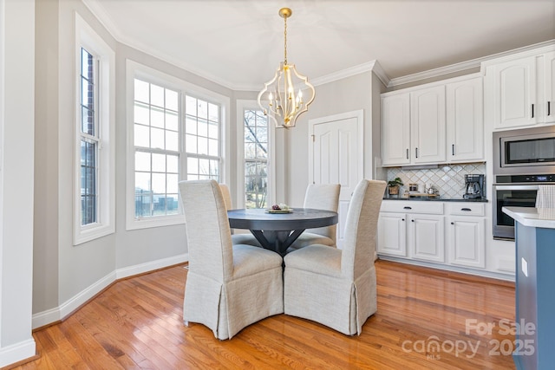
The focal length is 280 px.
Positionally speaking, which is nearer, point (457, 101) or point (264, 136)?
point (457, 101)

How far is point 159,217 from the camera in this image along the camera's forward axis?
3543 millimetres

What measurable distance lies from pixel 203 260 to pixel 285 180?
2.86 metres

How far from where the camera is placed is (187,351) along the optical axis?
1.74m

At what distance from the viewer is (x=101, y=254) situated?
280 centimetres

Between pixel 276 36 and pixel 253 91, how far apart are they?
1519mm

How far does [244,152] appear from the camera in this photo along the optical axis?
4555mm

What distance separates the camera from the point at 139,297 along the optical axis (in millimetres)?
2602

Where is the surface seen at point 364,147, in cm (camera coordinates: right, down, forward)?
(120, -51, 386)

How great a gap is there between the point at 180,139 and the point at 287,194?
190 centimetres

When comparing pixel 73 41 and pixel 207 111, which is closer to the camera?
pixel 73 41

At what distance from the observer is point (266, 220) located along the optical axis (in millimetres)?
2016

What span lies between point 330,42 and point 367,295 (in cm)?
272

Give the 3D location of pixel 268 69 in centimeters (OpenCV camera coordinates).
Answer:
(-13, -165, 401)

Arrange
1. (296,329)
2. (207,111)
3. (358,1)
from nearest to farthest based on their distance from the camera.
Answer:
(296,329) < (358,1) < (207,111)

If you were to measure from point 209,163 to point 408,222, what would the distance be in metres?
2.91

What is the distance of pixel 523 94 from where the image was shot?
3.01 meters

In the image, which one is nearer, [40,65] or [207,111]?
[40,65]

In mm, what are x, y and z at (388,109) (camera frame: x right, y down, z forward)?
(1592, -1086, 4043)

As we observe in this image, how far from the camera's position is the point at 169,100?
3721 mm

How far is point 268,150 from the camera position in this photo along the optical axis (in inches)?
185

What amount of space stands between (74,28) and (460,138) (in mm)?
4205

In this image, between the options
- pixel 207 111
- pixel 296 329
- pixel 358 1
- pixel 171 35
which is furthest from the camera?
pixel 207 111
